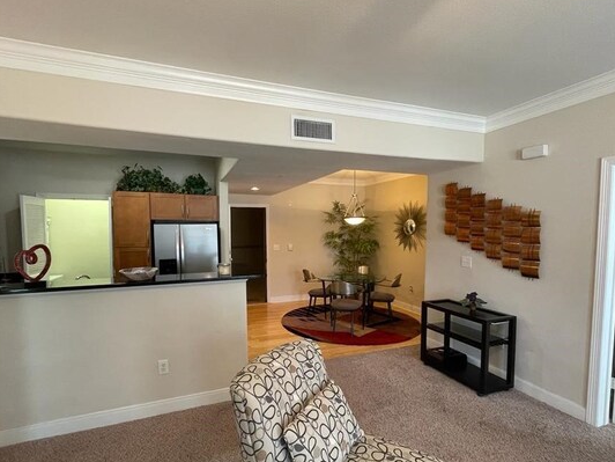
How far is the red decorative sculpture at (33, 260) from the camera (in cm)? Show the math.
Edge pixels: (36, 244), (36, 282)
Real size ≈ 28.6 cm
Size in the image = 282 - 244 = 38 px
Focal length ≈ 330 px
Depth = focal length × real size / size in the image = 330 × 28.6 / 38 = 248.4 cm
